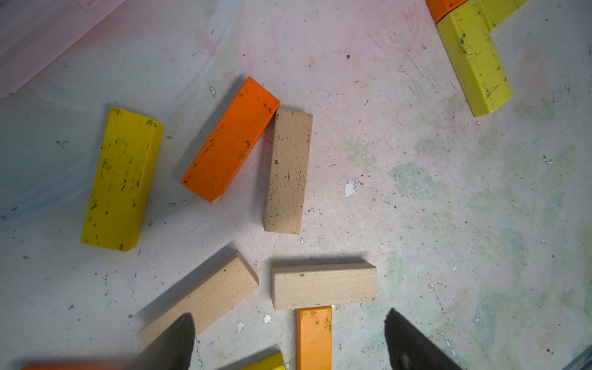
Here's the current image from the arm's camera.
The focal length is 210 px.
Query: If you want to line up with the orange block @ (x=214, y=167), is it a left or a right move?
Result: left
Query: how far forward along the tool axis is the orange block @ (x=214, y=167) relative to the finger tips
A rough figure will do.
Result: roughly 0.08 meters
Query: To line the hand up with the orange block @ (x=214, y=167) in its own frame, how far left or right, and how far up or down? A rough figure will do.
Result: left: 0.05 meters; up: 0.04 meters
